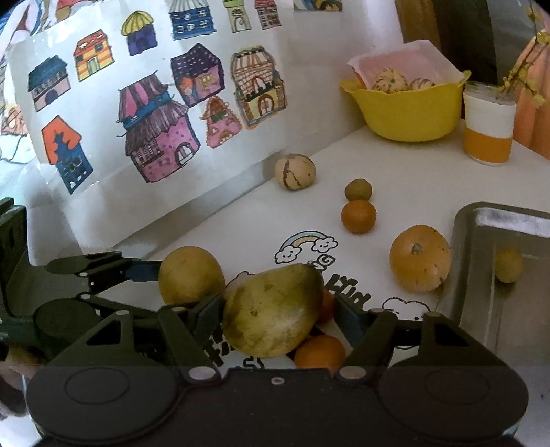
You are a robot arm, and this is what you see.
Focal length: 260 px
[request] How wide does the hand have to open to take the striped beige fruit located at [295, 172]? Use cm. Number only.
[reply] 5.1
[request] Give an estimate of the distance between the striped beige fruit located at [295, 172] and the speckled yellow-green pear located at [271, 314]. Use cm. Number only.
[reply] 21.2
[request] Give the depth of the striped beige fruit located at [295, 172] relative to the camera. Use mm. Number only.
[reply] 296
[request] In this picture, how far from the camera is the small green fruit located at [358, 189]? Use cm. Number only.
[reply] 25.6
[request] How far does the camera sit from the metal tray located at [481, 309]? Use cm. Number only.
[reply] 13.7
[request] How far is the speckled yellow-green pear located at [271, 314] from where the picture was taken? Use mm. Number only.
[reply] 118
